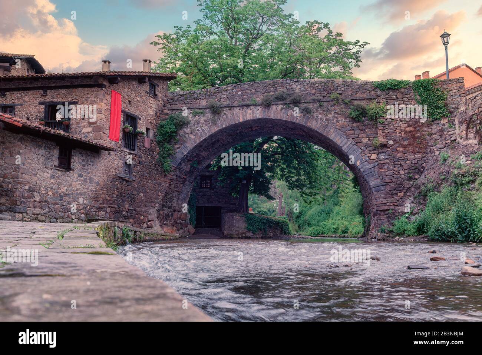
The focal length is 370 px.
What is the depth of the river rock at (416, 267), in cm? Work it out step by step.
Opposite edges: (406, 267), (428, 267)
Physical span ≈ 27.2 cm
Span in the image = 428 − 406 = 22 px
Distance = focal length × physical span / span in the image = 370 × 27.2 / 22 = 457.5 cm
